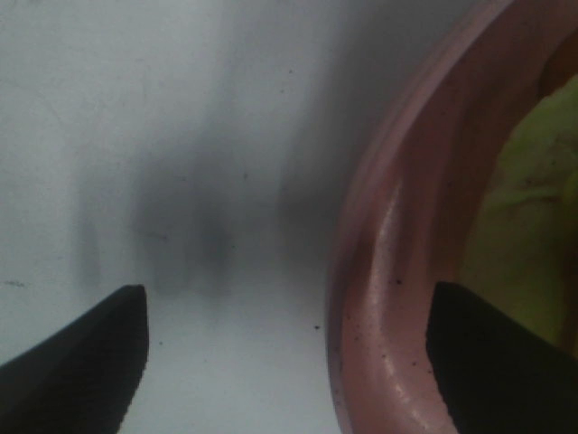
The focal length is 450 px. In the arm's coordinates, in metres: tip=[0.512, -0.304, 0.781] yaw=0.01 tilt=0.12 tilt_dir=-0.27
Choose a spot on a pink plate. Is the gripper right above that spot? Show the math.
Pink plate: pixel (391, 270)
Going straight down, the gripper lands at: (278, 268)
Error right in the picture: about 0.033 m
Error up in the picture: about 0.005 m
Picture right, in the arm's axes = (cos(yaw), sin(yaw)) = (cos(0.01), sin(0.01)) = (1.000, 0.010)
Picture up, in the arm's axes = (-sin(yaw), cos(yaw)) = (-0.010, 1.000)
Move = error right * picture right + error up * picture up = 0.033 * (1.000, 0.010) + 0.005 * (-0.010, 1.000) = (0.033, 0.005) m
Goal = tip + move = (0.512, -0.304) + (0.033, 0.005) = (0.545, -0.299) m
Distance to move = sqrt(0.033^2 + 0.005^2) = 0.033 m
Lined up (within 0.02 m)? 0.033 >= 0.02, so no
